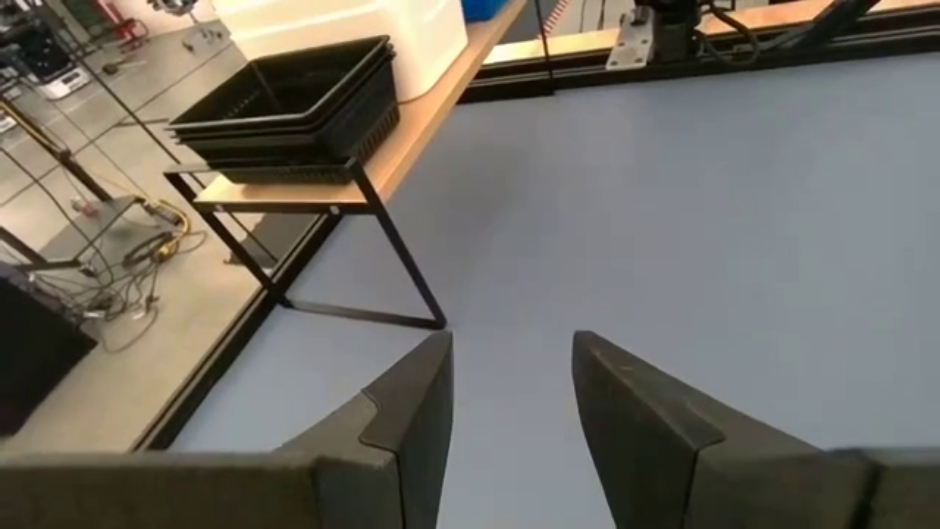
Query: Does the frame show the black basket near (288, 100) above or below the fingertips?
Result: Above
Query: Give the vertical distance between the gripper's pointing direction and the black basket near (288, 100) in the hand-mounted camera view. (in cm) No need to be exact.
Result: 5 up
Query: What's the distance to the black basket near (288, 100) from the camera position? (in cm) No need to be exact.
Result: 42
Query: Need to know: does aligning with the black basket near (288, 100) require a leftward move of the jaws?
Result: Yes
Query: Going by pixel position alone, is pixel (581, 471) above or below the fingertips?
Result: Below
